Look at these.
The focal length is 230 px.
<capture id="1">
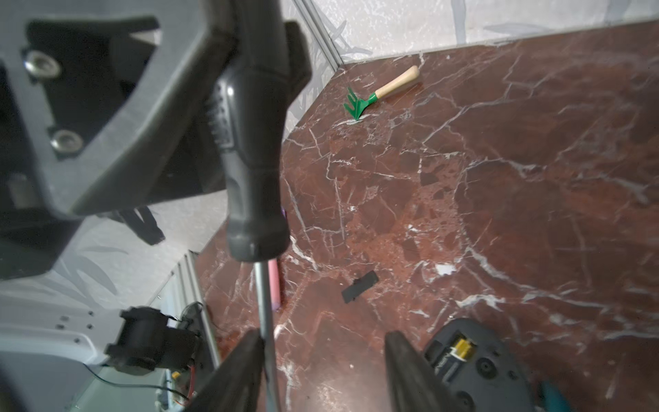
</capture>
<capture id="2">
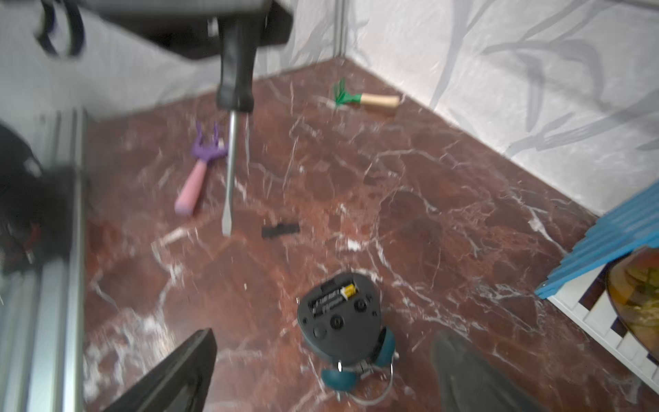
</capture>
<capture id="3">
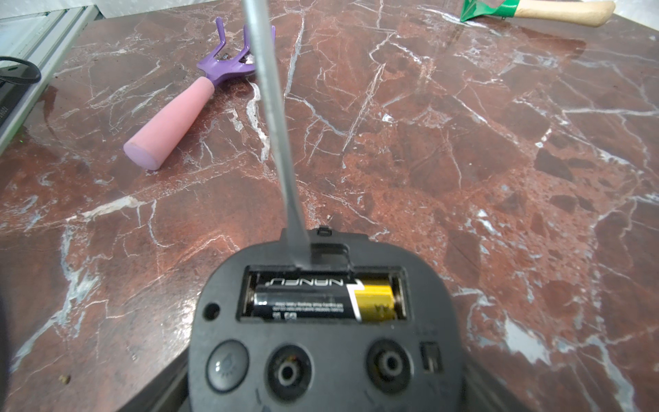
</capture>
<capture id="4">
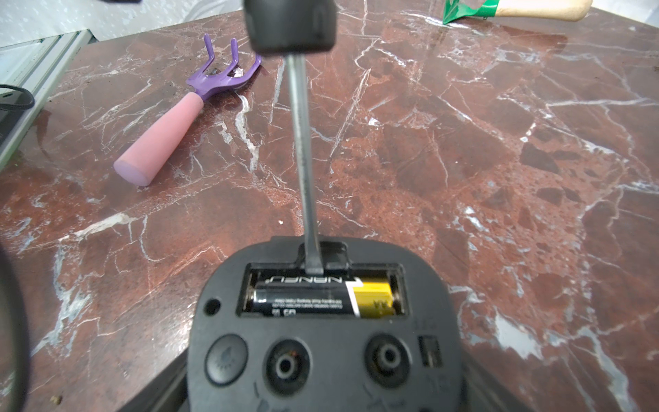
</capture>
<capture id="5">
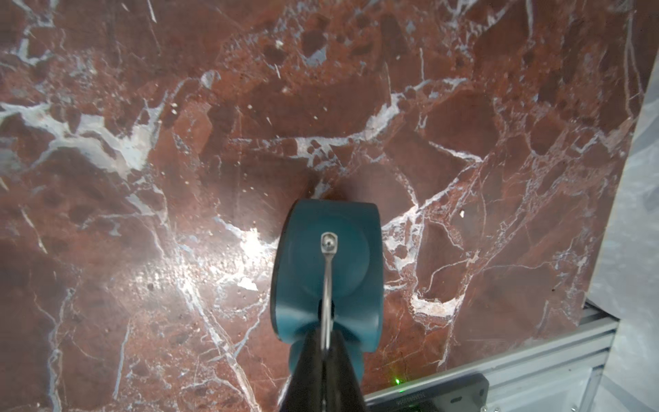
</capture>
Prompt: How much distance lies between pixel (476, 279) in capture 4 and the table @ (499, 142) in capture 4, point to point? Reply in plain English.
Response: Straight-line distance, pixel (476, 279) in capture 4 to the table @ (499, 142) in capture 4: 4.6 inches.

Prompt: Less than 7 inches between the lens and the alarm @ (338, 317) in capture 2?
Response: No

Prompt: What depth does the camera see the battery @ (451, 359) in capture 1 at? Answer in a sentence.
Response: From the lens, the battery @ (451, 359) in capture 1 is about 7.6 inches away.

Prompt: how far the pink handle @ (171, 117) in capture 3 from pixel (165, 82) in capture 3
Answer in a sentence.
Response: From the pink handle @ (171, 117) in capture 3 to pixel (165, 82) in capture 3 it is 4.2 inches.

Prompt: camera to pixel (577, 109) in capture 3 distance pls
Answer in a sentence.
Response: Pixel (577, 109) in capture 3 is at a depth of 8.1 inches.

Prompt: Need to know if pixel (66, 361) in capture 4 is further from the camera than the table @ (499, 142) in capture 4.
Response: No

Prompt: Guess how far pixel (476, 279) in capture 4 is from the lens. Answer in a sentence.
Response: In camera coordinates, pixel (476, 279) in capture 4 has a depth of 5.1 inches.

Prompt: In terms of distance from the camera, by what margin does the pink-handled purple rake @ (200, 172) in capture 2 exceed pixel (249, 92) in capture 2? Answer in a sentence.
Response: Along the depth axis, the pink-handled purple rake @ (200, 172) in capture 2 lies beyond pixel (249, 92) in capture 2 by 10.8 inches.

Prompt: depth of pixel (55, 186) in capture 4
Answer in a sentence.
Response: The camera is separated from pixel (55, 186) in capture 4 by 8.0 inches.

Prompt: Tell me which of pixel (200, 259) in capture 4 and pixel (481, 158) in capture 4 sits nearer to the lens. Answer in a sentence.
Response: Between pixel (200, 259) in capture 4 and pixel (481, 158) in capture 4, the one closer to the camera is pixel (200, 259) in capture 4.

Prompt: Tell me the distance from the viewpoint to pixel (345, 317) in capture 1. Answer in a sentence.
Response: The distance between the camera and pixel (345, 317) in capture 1 comes out to 12.6 inches.

